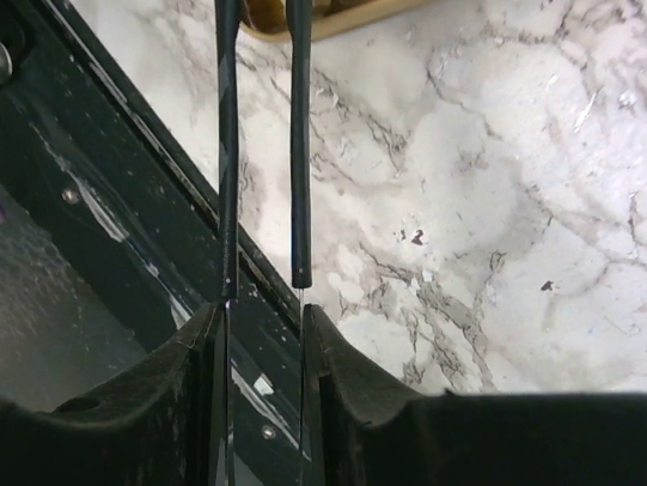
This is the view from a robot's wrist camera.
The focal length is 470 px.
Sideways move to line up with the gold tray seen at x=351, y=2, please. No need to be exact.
right 0.03 m

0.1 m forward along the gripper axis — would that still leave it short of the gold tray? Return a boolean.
true

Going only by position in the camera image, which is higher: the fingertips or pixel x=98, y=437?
the fingertips

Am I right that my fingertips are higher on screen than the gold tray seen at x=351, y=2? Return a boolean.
false

